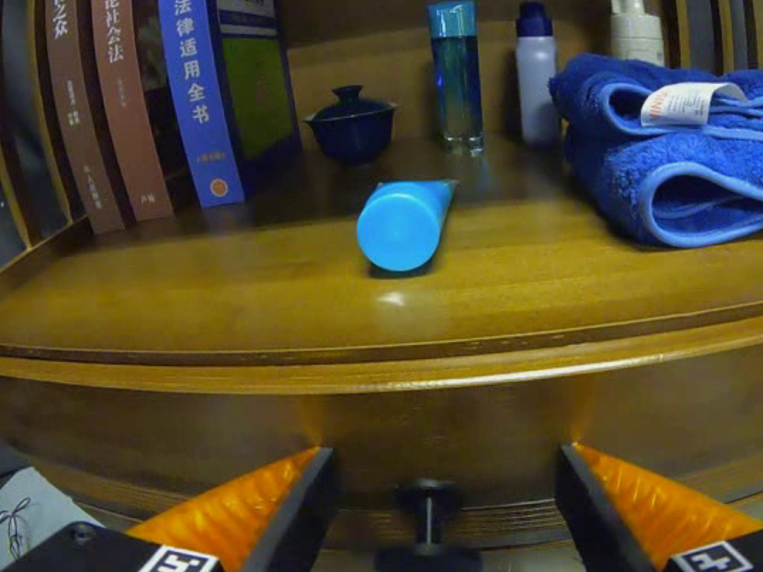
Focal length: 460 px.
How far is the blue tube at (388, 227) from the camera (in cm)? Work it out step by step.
True size ≈ 3.4 cm
Edges: (356, 227), (444, 227)
Size in the image = 444 - 356 = 88 px
Depth = focal length · true size / size in the image = 460 · 3.4 / 88 = 17.8 cm
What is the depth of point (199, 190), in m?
0.326
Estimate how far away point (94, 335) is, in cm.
15.7
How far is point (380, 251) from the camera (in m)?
0.181
